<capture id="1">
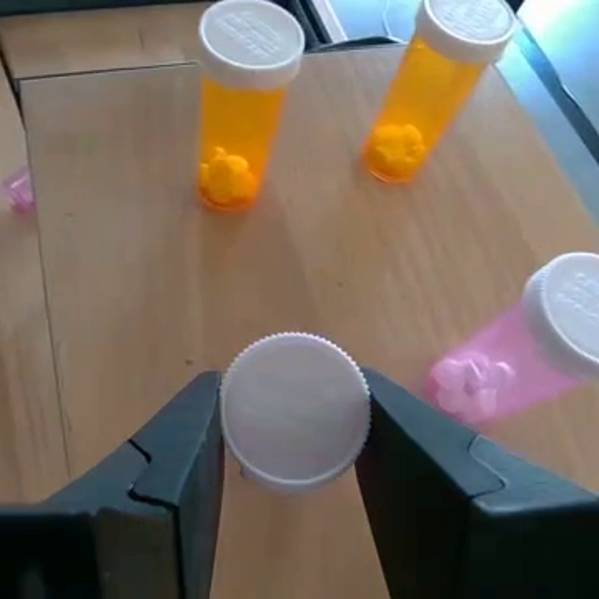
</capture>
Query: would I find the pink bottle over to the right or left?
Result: right
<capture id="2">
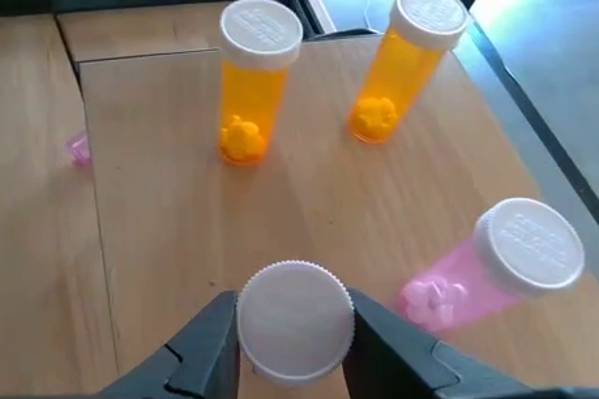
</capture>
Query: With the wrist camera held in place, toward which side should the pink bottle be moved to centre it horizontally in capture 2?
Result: left
